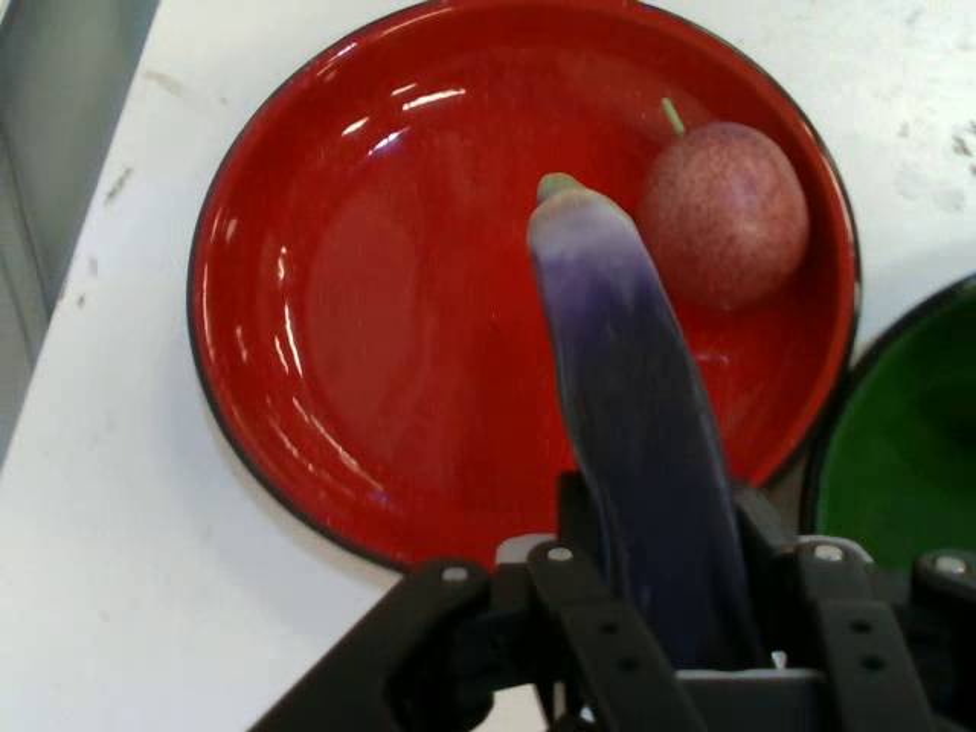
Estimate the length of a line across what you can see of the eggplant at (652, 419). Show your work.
True span ≈ 2.6 cm
Opposite edges: (572, 441), (708, 404)
Apparent span = √((708 − 572)² + (441 − 404)²) = 141 px
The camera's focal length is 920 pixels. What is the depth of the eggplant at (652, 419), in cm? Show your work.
Depth = focal length × true span / apparent span = 920 × 2.6 / 141 = 17.0 cm
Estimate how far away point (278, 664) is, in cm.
32.8
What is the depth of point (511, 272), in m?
0.367
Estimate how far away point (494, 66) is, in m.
0.385
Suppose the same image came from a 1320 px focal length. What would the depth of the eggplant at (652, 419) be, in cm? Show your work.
Depth = focal length × true span / apparent span = 1320 × 2.6 / 141 = 24.3 cm
